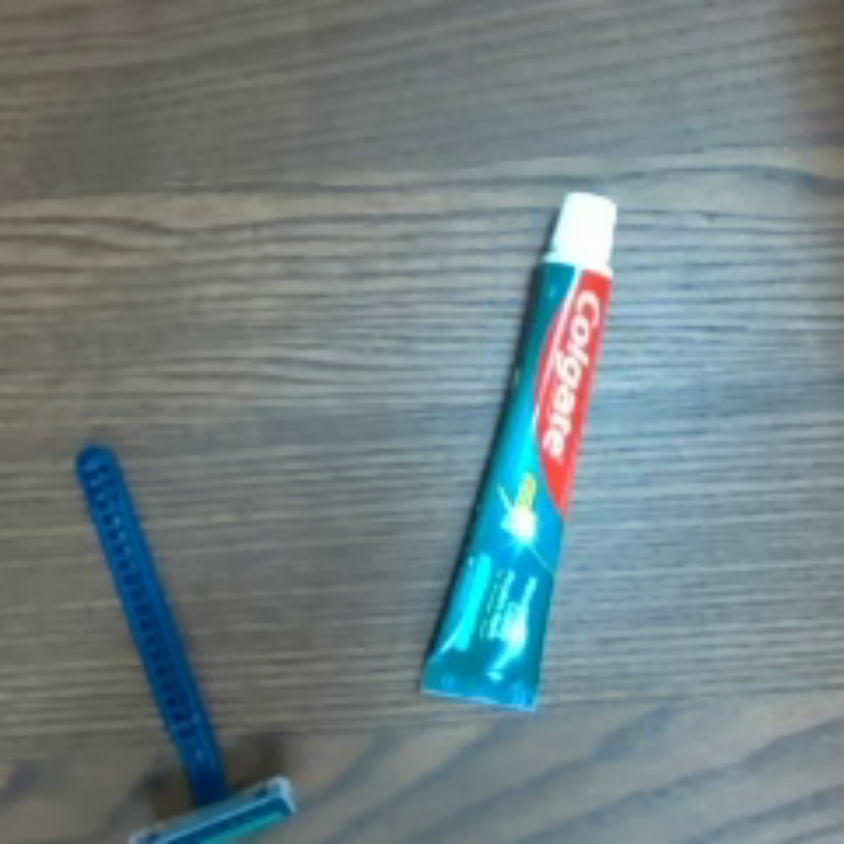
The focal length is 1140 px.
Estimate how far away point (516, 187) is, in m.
0.346
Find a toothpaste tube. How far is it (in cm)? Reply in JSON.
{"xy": [488, 649], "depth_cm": 31.4}
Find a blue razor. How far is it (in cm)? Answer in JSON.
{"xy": [232, 817], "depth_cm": 30.0}
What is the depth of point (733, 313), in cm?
34.4
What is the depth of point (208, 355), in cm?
33.4
